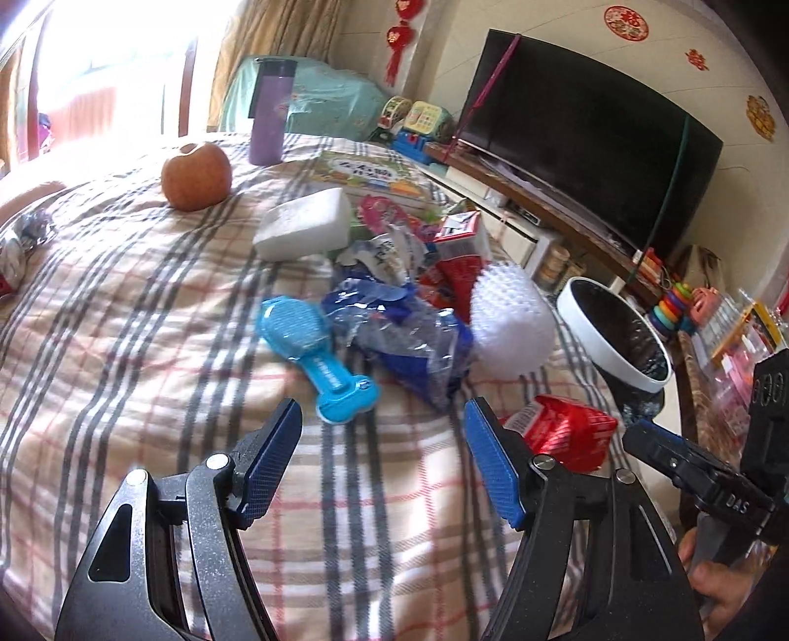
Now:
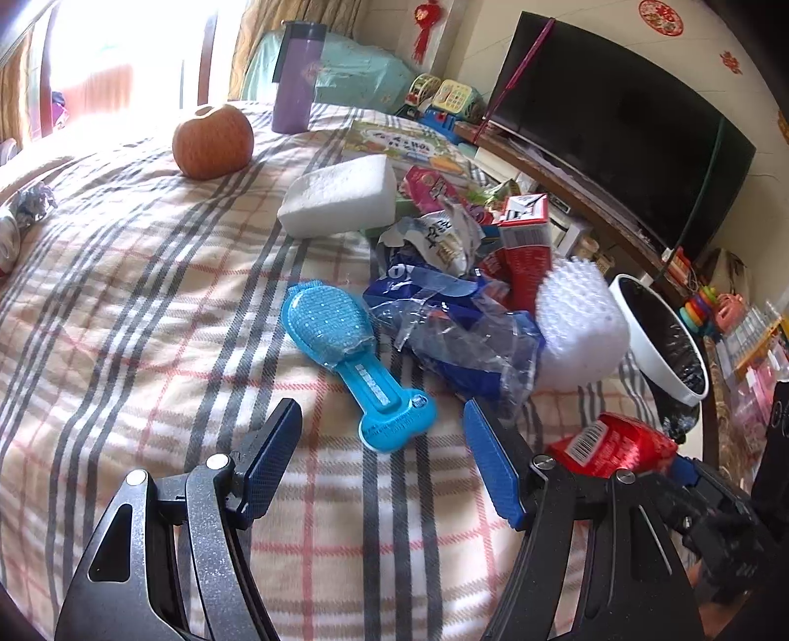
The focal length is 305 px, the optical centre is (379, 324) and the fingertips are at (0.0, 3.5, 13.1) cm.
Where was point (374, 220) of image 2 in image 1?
[331, 244]
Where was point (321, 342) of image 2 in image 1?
[287, 342]
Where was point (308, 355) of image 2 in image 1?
[278, 352]
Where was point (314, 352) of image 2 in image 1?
[282, 349]
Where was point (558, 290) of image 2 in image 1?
[484, 290]
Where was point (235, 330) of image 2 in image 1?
[221, 336]
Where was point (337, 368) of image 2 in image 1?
[300, 360]
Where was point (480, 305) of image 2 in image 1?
[410, 306]
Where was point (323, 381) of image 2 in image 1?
[289, 372]
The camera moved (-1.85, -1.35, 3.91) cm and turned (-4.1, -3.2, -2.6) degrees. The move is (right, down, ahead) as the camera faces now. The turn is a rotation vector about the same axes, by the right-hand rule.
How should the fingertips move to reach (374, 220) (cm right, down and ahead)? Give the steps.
In image 1: (331, 244)
Lens distortion: too large to triangulate
Depth ≈ 19.1 cm
Right of the camera ≈ -0.4 cm
Down from the camera ≈ -6.8 cm
Offset = (right, down, depth) - fingertips = (-0.4, -6.8, 19.1) - (0.0, 3.5, 13.1) = (-0.4, -10.3, 6.0) cm
Between the fingers? no
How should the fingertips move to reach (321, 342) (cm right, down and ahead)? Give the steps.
In image 1: (287, 342)
Lens distortion: small
With the camera's turn undone = (287, 342) rotated by (4.1, 3.2, 2.6) degrees = (305, 316)
Shift in y = 316 - 342 = -26 px
Pixels from centre = 316 - 324 = -8 px
Depth = (focal length * move down - pixels from centre * move ahead) / shift = (305 * (-1.35) - (-8) * 3.91) / (-26) = (-411.75 - (-31.28)) / (-26) = -380.47 / (-26) = 14.6 cm
Right of the camera = (x - centre x) * depth / focal length = (321 - 379) * 14.6 / 305 = -2.8 cm
Down from the camera = (y - centre y) * depth / focal length = (342 - 324) * 14.6 / 305 = 0.9 cm
Offset = (right, down, depth) - fingertips = (-2.8, 0.9, 14.6) - (0.0, 3.5, 13.1) = (-2.8, -2.6, 1.5) cm
Between the fingers? no
